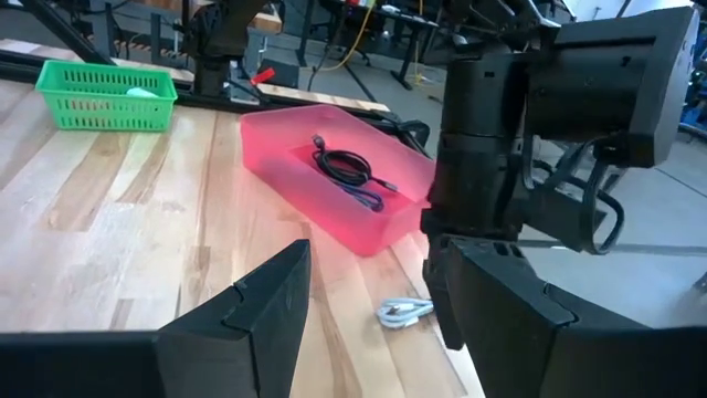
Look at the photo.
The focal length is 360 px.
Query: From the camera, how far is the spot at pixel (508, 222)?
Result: 0.242 metres
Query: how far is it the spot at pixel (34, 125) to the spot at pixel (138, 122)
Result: 0.117 metres
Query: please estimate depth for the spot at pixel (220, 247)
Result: 0.363 metres
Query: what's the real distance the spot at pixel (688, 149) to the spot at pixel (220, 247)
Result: 6.502 metres
